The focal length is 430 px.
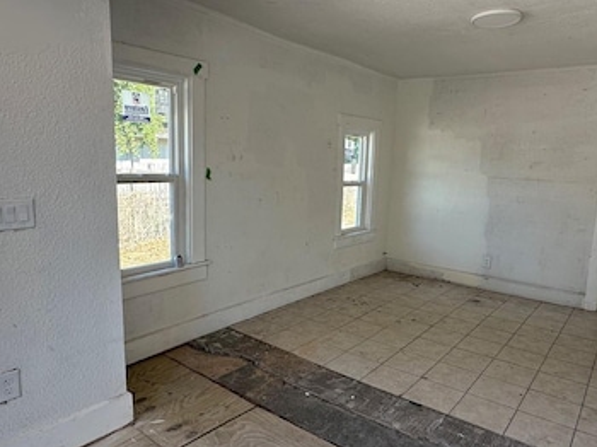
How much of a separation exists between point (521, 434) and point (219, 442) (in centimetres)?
161

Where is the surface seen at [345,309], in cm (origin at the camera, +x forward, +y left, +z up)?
(412, -47, -84)

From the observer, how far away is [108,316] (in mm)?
2236

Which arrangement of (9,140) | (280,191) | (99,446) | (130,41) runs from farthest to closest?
(280,191)
(130,41)
(99,446)
(9,140)

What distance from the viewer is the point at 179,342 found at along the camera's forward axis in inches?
129

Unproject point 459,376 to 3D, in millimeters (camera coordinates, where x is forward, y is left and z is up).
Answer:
(2872, -1119, -1052)

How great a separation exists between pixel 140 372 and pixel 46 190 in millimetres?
1444

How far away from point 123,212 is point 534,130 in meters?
3.99

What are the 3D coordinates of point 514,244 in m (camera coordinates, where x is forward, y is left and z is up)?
(4.59, -2.40, -0.24)

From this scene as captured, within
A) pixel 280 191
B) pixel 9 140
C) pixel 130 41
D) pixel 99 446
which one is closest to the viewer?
pixel 9 140

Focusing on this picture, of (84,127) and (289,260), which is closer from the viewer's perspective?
(84,127)

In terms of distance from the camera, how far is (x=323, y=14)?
3012mm

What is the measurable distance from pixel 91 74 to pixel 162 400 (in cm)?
179

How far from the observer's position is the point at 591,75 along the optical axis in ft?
13.1

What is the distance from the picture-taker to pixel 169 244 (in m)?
3.23

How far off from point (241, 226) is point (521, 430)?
2439 mm

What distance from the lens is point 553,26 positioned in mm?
2933

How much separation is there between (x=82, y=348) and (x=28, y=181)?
0.83 m

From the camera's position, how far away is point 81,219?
6.86ft

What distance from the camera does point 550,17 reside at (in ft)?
9.09

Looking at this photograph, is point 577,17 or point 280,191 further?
point 280,191

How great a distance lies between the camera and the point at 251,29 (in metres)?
3.45

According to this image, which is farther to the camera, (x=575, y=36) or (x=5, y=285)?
(x=575, y=36)
